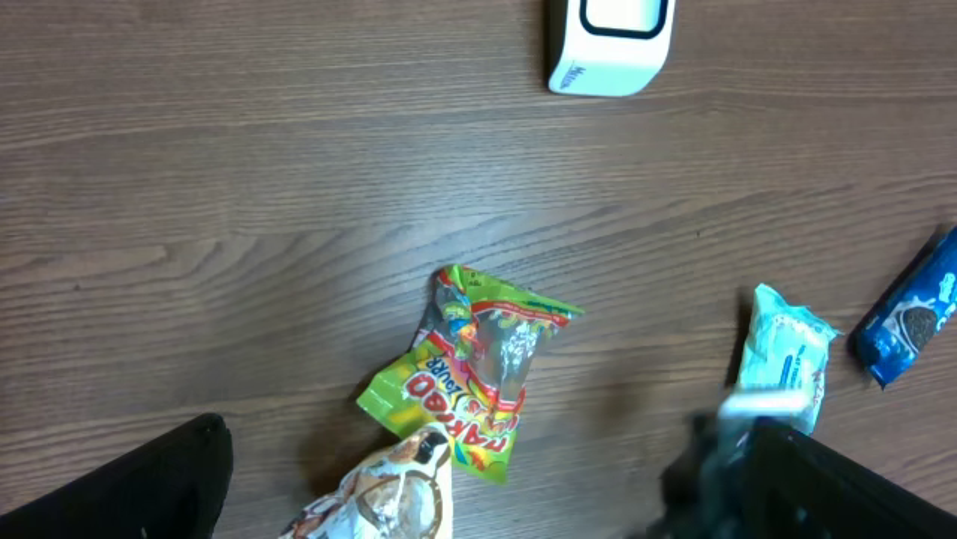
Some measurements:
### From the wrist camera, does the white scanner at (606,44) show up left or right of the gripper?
right

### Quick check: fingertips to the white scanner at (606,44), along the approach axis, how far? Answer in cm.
about 34.3 cm

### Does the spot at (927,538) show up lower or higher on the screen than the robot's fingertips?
lower

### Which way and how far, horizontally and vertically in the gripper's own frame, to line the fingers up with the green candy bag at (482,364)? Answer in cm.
right 0.1 cm and down 15.3 cm

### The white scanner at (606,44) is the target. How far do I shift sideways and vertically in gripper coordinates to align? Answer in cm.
right 9.7 cm and up 6.5 cm

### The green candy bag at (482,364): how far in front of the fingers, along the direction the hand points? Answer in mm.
about 229 mm

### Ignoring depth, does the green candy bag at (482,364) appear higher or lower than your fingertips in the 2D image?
higher

